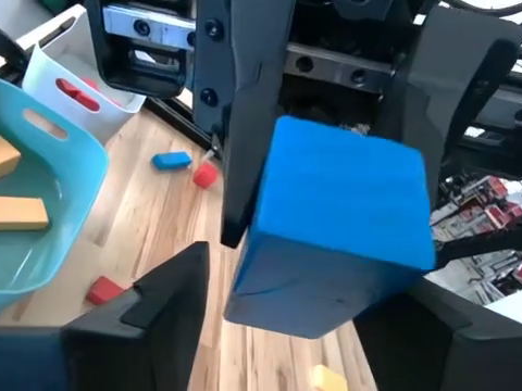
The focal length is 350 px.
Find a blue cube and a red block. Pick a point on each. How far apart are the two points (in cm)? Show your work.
Blue cube: at (339, 250), depth: about 6.5 cm
Red block: at (106, 289), depth: about 36.0 cm
Gap in the image plane: about 18.3 cm
Depth gap = 36.0 - 6.5 = 29.5 cm
Total distance = sqrt(gap in the image plane^2 + depth gap^2) = sqrt(18.3^2 + 29.5^2) = 34.7 cm
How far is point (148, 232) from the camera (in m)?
0.468
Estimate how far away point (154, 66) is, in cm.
17.3
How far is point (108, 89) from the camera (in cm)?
58.4
